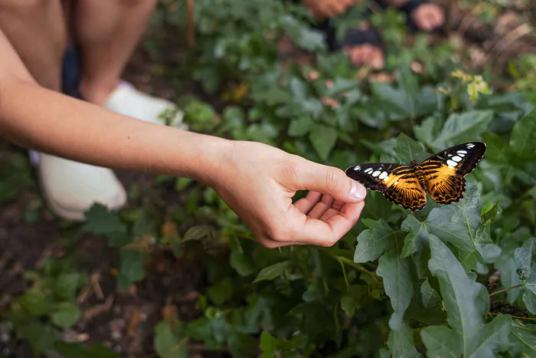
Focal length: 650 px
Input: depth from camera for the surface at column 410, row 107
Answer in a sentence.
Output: The distance between the lens and the surface at column 410, row 107 is 52 cm.
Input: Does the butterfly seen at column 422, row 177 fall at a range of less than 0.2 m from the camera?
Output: nope
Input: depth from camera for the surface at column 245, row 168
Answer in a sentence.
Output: Relative to the camera, the surface at column 245, row 168 sits at a depth of 38 cm.
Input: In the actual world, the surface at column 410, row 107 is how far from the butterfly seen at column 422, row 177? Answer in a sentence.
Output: The surface at column 410, row 107 and the butterfly seen at column 422, row 177 sit about 16 cm from each other.
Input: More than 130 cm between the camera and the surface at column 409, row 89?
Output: nope
